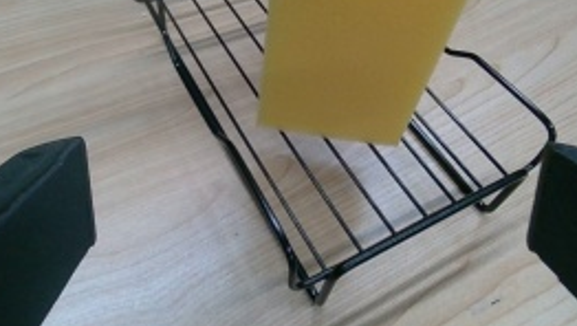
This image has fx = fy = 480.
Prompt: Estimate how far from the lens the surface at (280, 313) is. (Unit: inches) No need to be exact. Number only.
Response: 9

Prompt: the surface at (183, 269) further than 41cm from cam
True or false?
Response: False

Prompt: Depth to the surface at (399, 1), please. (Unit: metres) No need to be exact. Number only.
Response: 0.16

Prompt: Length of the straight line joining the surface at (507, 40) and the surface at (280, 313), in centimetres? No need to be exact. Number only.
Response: 26

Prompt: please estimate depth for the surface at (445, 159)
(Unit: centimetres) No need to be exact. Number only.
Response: 28

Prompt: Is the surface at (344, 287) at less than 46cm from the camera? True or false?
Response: True

